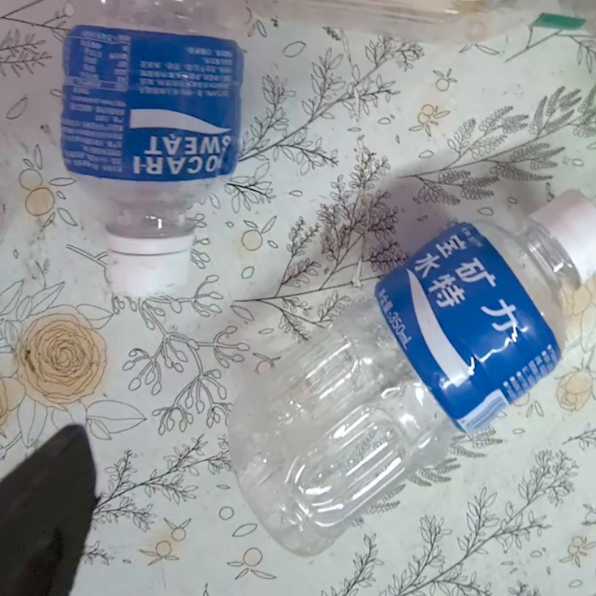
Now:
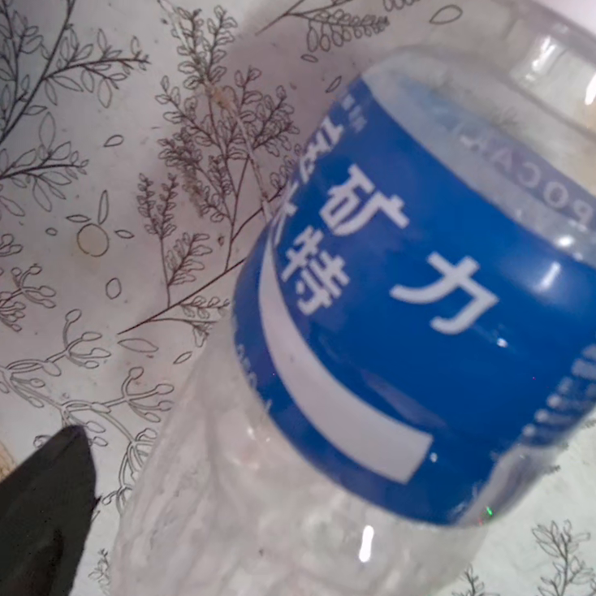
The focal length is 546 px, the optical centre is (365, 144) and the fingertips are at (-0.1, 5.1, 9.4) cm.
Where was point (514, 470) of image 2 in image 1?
[492, 402]
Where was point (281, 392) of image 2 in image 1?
[418, 334]
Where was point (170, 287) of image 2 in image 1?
[282, 286]
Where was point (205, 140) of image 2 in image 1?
[345, 215]
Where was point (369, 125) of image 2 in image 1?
[483, 245]
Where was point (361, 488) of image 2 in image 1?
[434, 387]
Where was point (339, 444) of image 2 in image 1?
[438, 361]
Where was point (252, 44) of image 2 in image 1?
[392, 180]
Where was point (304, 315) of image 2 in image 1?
[438, 306]
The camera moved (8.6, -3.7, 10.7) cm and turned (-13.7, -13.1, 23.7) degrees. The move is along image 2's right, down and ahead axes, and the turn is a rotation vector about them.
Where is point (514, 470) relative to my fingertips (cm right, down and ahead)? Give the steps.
Match in image 1: (492, 402)
Lens distortion: small
With the camera's turn undone = (492, 402) rotated by (13.7, 13.1, -23.7) degrees = (689, 178)
Parallax in y = 178 - 470 = -292 px
Pixels from centre = 178 - 144 = 34 px
Depth = (focal length * move down - pixels from centre * move ahead) / parallax = (546 * (-3.7) - 34 * 10.7) / (-292) = (-2020.2 - 363.8) / (-292) = -2384 / (-292) = 8.2 cm
Right of the camera ≈ 2.2 cm
Down from the camera ≈ 4.5 cm
From the fingertips = (right, down, depth) - fingertips = (2.2, 4.5, 8.2) - (-0.1, 5.1, 9.4) = (2.3, -0.6, -1.2) cm
Would closing now pinch that exact spot? maybe
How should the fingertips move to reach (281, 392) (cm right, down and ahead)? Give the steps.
Match in image 1: (418, 334)
Lens distortion: small
With the camera's turn undone = (418, 334) rotated by (13.7, 13.1, -23.7) degrees = (589, 144)
Parallax in x = 589 - 281 = 308 px
Pixels from centre = 589 - 365 = 224 px
Depth = (focal length * move right - pixels from centre * move ahead) / parallax = (546 * 8.6 - 224 * 10.7) / 308 = (4695.6 - 2396.8) / 308 = 2298.8 / 308 = 7.5 cm
Right of the camera ≈ -1.1 cm
Down from the camera ≈ 3.2 cm
From the fingertips = (right, down, depth) - fingertips = (-1.1, 3.2, 7.5) - (-0.1, 5.1, 9.4) = (-1.0, -1.9, -1.9) cm
Would closing now pinch that exact spot? no
